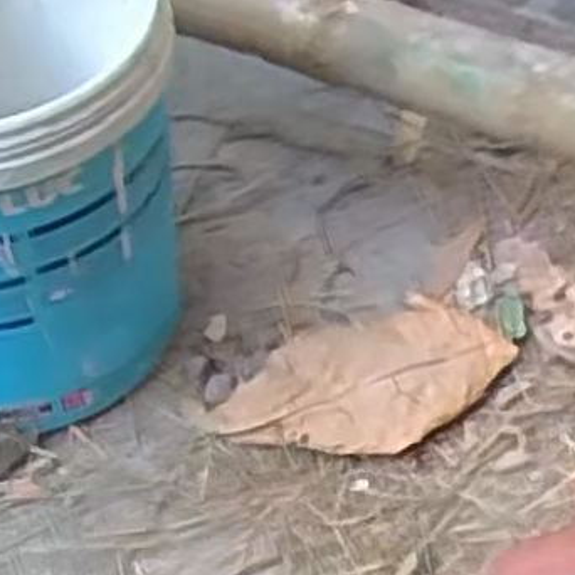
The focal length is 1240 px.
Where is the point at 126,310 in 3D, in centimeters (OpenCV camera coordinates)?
(-7.3, 1.0, 55.9)

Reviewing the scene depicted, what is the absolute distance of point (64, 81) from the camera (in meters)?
0.619

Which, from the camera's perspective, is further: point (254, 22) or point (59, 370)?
point (254, 22)

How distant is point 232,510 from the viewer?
22.08 inches

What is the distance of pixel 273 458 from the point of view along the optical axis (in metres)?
0.575

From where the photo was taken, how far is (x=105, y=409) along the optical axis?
23.03 inches

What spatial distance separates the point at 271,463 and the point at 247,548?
0.045 meters

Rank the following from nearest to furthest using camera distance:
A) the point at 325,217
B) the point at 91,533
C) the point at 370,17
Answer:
the point at 91,533
the point at 370,17
the point at 325,217

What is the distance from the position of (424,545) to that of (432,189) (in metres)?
0.220

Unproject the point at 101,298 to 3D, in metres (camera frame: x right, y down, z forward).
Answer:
(-0.081, 0.005, 0.541)

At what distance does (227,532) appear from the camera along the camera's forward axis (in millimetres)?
554

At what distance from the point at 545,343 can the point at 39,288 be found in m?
0.252

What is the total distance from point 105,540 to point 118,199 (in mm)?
154

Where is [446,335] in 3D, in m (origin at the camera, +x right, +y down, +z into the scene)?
(0.078, 0.024, 0.610)

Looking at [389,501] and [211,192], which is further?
[211,192]

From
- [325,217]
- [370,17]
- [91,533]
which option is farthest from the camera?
[325,217]

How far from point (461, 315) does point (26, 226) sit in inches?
9.32

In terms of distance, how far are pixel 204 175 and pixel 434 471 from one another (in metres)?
0.219

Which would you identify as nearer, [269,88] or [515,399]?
[515,399]

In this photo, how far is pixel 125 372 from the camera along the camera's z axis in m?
0.580

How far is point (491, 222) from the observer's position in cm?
67.0

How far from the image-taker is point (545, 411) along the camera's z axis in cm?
59.5

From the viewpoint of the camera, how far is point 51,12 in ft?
1.935
